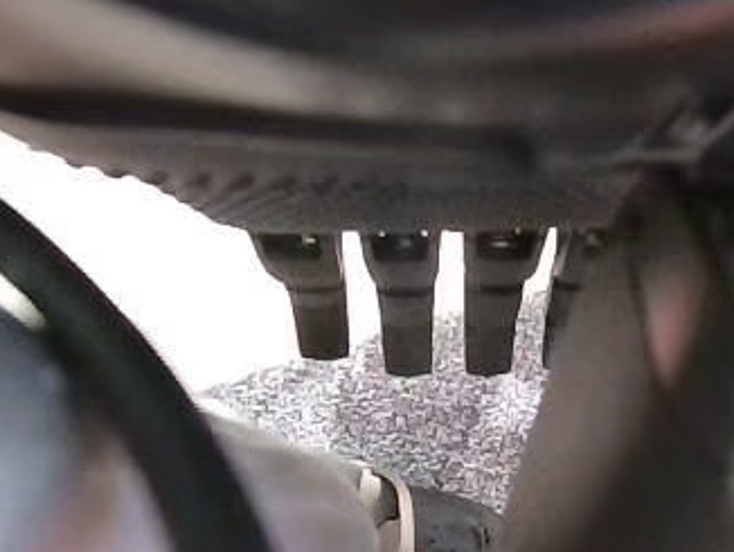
Does the spot at 19,244 appear deeper in the image than the spot at 417,181? Answer yes or no.
yes
which one closer to camera, the spot at 440,463 or the spot at 280,188?
the spot at 280,188
What's the camera's distance to the spot at 685,174? I need it in centimetres. Roughly is fine.
approx. 6 centimeters
Along the viewing direction, how far away is the spot at 235,156? I need it in centimetres. Roughly is fine.
approx. 7 centimeters
Distance from camera to the spot at 48,451: does it exceed 11 centimeters? Answer yes or no.
no
The spot at 417,181 and the spot at 235,156: distance? I need it in centimetres. Roughly is fine.
approx. 2 centimeters
need distance the spot at 685,174 to the spot at 280,188
I need it in centimetres. Roughly is fine.
approx. 4 centimeters
